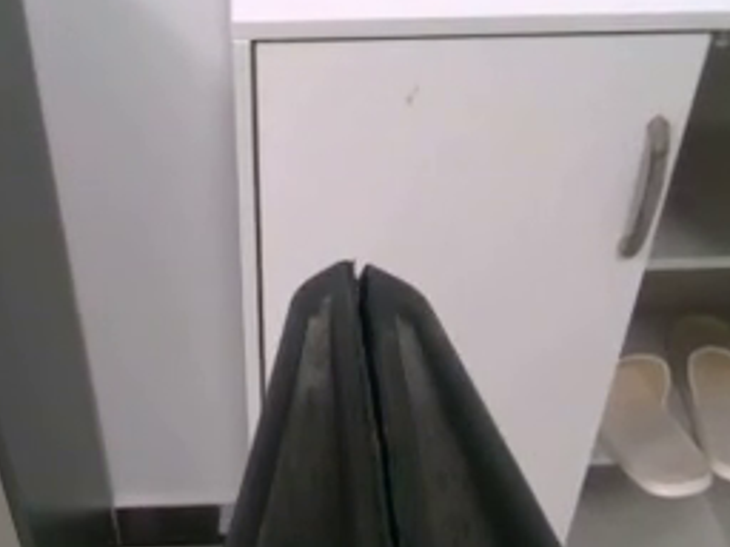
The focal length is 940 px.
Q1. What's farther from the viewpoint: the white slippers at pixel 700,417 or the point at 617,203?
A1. white slippers at pixel 700,417

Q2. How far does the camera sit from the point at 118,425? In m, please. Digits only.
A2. 1.034

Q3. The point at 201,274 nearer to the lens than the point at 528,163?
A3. no

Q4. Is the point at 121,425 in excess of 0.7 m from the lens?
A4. yes

